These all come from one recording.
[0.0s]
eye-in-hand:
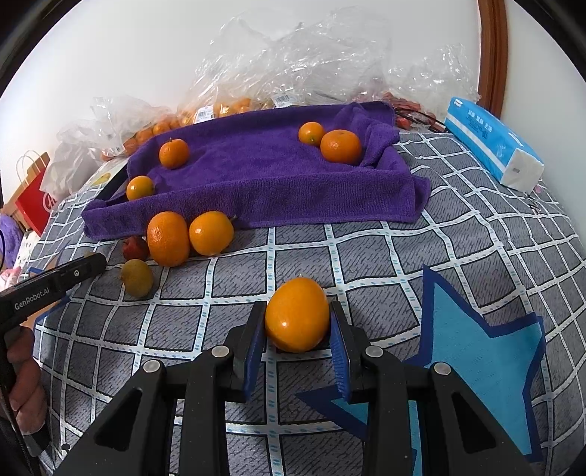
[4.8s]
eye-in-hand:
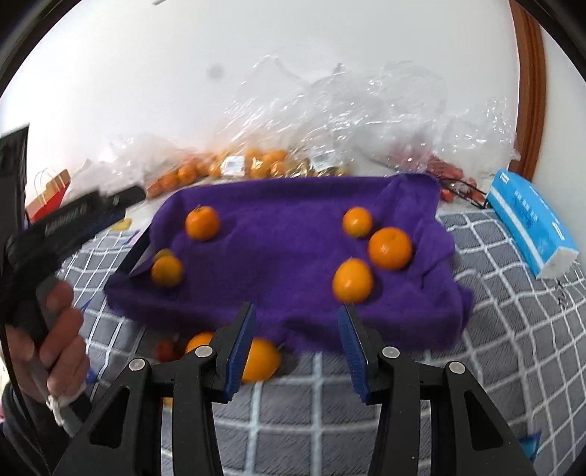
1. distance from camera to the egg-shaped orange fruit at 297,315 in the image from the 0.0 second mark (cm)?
9.7
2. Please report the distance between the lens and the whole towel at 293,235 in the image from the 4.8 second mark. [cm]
25.8
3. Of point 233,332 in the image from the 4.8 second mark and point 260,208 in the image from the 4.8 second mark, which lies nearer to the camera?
point 233,332 in the image from the 4.8 second mark
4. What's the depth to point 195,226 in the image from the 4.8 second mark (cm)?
25.3
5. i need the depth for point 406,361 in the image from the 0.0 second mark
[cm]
9.4
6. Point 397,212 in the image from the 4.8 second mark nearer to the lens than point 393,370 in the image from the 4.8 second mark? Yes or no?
no
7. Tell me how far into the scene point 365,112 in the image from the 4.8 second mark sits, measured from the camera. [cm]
28.6
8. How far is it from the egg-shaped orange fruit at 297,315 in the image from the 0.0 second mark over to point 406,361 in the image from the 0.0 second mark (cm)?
6.3
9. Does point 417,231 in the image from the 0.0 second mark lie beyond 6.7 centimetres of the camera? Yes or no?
yes
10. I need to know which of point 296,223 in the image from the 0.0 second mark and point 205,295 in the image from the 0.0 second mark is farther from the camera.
point 296,223 in the image from the 0.0 second mark
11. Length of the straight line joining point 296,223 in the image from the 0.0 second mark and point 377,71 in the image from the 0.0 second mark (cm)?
29.4
